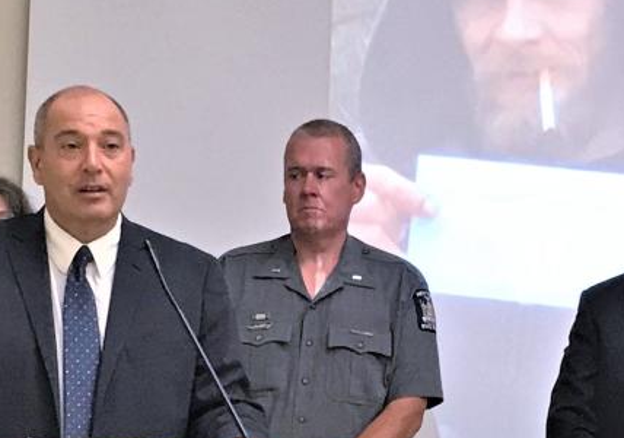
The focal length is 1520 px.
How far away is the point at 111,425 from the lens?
247 cm

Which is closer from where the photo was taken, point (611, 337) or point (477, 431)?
point (611, 337)

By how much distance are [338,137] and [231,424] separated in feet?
4.75

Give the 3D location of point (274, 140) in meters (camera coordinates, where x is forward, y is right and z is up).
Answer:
(4.86, -0.12, 0.25)

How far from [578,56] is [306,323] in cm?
152

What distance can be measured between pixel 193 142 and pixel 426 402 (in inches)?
59.1

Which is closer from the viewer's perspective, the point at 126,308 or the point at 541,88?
the point at 126,308

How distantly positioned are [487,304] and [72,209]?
7.87 ft

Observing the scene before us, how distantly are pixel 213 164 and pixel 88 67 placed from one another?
0.52 metres

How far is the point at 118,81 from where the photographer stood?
4.93m

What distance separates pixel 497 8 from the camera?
4796mm

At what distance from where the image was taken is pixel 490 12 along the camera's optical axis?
189 inches

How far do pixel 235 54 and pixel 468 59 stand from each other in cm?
75

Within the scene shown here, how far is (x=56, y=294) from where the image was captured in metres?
2.55

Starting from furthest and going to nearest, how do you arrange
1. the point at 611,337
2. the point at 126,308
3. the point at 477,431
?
1. the point at 477,431
2. the point at 611,337
3. the point at 126,308

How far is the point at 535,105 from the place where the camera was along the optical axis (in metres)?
4.74

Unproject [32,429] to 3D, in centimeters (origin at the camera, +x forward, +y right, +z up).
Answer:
(248, -45, -34)

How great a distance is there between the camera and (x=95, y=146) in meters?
2.52

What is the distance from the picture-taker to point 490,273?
15.4 ft

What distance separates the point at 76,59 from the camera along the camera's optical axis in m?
4.94

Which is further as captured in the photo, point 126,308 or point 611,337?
point 611,337

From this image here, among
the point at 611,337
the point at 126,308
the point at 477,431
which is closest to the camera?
the point at 126,308

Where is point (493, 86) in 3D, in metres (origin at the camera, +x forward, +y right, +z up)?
(4.76, 0.57, 0.41)
